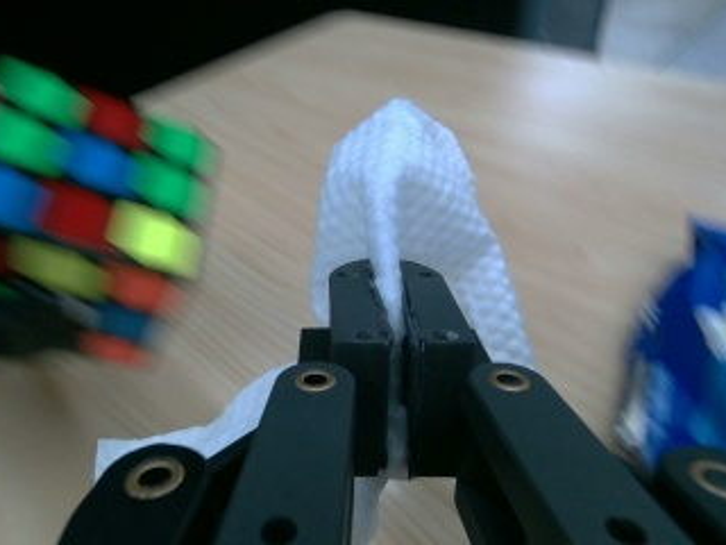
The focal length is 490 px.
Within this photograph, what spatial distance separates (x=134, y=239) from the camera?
119mm

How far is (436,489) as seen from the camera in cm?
17.8

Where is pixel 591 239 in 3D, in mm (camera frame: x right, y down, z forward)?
(121, -18, 268)

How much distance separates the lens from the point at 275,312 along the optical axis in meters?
0.250

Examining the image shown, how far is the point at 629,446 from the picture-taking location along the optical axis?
0.178m

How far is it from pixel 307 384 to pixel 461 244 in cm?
6.9

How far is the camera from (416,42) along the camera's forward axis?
50.7cm

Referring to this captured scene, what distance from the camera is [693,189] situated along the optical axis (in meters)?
0.293

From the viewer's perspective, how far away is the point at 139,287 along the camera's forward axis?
124 millimetres

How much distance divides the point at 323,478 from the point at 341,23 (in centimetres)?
60.9

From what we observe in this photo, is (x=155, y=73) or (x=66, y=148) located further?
(x=155, y=73)

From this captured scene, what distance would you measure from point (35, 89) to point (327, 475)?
11.7 cm

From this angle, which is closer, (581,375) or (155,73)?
(581,375)

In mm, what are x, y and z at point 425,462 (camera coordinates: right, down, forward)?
(10, 30, 79)

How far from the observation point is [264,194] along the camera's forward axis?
33.0 centimetres

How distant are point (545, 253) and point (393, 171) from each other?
0.171 m

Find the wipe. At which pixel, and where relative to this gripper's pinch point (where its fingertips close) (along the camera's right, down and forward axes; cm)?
(407, 214), offset (0.7, -2.0, 0.6)

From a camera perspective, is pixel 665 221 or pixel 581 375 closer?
pixel 581 375

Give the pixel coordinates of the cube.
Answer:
(32, 194)
